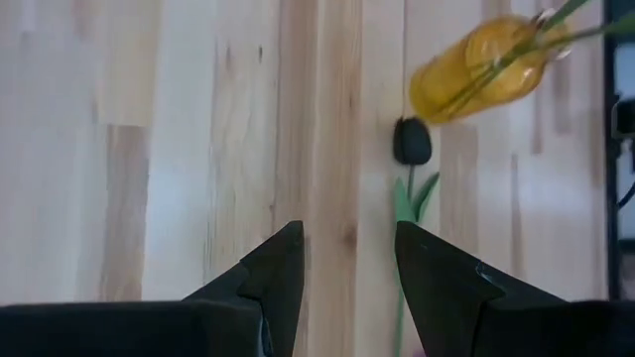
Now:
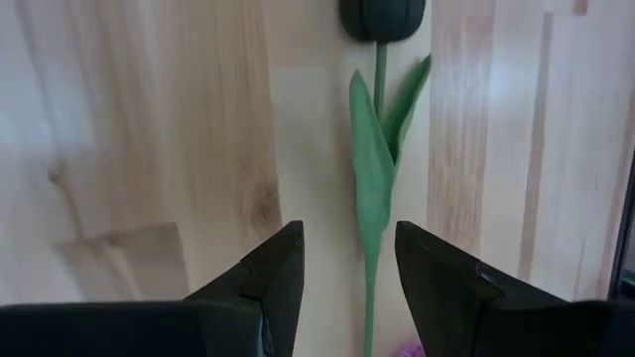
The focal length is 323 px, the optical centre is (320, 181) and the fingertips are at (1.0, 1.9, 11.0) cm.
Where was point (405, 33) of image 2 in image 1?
[423, 161]
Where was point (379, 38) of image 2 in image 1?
[411, 163]
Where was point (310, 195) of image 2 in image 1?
[372, 237]
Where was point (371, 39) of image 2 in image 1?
[407, 163]
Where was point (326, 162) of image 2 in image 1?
[383, 220]
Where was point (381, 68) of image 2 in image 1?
[411, 176]
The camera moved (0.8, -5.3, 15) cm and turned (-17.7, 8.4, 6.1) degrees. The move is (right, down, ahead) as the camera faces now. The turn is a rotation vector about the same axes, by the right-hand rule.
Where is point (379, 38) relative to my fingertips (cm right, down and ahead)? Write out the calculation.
In image 1: (411, 163)
Lens distortion: small, but the parallax is too slight for a reliable depth
Estimated depth ~ 12.5 cm
Right of the camera = (x - centre x) * depth / focal length = (379 - 320) * 12.5 / 323 = 2.3 cm
Down from the camera = (y - centre y) * depth / focal length = (38 - 181) * 12.5 / 323 = -5.5 cm
Offset = (right, down, depth) - fingertips = (2.3, -5.5, 12.5) - (1.0, 1.9, 11.0) = (1.3, -7.4, 1.5) cm
Is that point where the fingertips would close? no
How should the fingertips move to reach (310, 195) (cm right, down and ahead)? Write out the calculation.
In image 1: (372, 237)
Lens distortion: small
Corrected for the turn = (372, 237) rotated by (17.7, -8.4, -6.1) degrees = (324, 133)
Disparity in y = 133 - 195 = -62 px
Pixels from centre = 133 - 181 = -48 px
Depth = (focal length * move down - pixels from centre * move ahead) / disparity = (323 * (-5.3) - (-48) * 15) / (-62) = (-1711.9 - (-720)) / (-62) = -991.9 / (-62) = 16.0 cm
Right of the camera = (x - centre x) * depth / focal length = (310 - 320) * 16.0 / 323 = -0.5 cm
Down from the camera = (y - centre y) * depth / focal length = (195 - 181) * 16.0 / 323 = 0.7 cm
Offset = (right, down, depth) - fingertips = (-0.5, 0.7, 16.0) - (1.0, 1.9, 11.0) = (-1.5, -1.2, 5.0) cm
Is that point where the fingertips would close? no
